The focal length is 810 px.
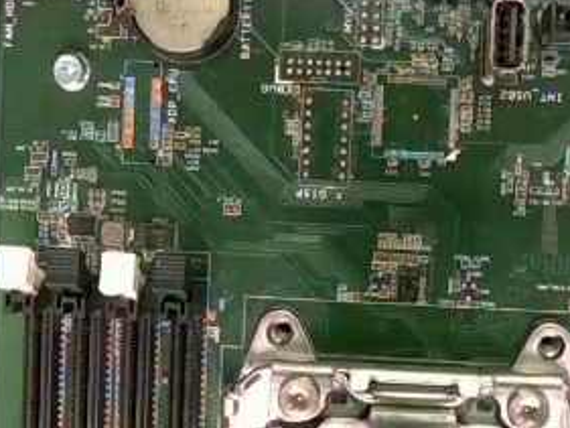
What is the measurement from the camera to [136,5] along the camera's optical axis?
165 millimetres

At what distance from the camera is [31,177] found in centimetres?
17.5

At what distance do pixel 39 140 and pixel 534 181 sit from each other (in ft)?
0.342

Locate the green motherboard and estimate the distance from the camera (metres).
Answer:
(325,124), 0.167 metres

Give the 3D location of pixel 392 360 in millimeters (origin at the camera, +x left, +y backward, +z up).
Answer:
(-23, -166, -30)

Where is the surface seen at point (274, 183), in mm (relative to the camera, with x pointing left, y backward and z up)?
(2, -169, 6)

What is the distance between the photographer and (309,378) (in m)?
0.162

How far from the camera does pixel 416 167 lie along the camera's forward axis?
165 millimetres

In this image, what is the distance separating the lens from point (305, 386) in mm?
162

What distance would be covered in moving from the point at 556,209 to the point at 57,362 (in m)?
0.108

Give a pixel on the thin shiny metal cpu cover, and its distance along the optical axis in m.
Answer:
(404,414), 0.160 m

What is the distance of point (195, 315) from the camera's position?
16.9 cm

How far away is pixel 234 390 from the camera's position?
167mm

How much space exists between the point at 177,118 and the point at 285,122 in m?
0.023

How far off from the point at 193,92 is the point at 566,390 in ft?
0.322

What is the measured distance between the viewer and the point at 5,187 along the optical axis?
6.94 inches
